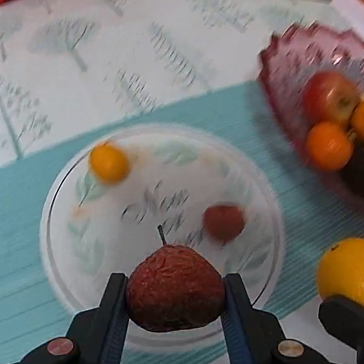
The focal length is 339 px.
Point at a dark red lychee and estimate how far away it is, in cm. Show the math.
Pixel: (175, 289)
Edges: (126, 292), (222, 281)
Size in the image = √((222 − 126)² + (292 − 281)²) = 97 px
Real size ≈ 3.2 cm
Depth = focal length × real size / size in the image = 339 × 3.2 / 97 = 11.2 cm
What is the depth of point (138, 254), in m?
0.26
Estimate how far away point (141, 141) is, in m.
0.32
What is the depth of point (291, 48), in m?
0.32
